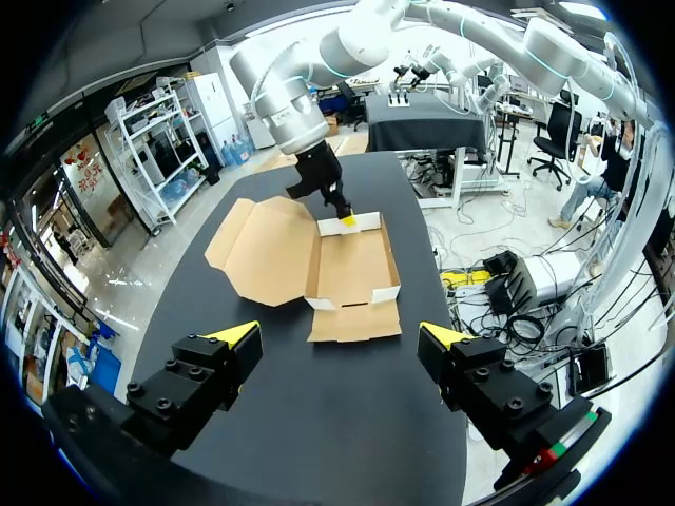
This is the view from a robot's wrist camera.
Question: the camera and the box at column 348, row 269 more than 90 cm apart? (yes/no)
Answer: No.

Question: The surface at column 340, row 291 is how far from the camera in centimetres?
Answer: 39.1 cm.

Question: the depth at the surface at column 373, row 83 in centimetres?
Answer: 338.1 cm.

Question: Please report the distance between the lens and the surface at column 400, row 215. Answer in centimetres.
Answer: 50.6 cm.

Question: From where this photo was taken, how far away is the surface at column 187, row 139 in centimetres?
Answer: 268.1 cm.

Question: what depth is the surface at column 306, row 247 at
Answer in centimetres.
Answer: 41.8 cm.

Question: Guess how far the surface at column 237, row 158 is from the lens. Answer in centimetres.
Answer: 333.6 cm.

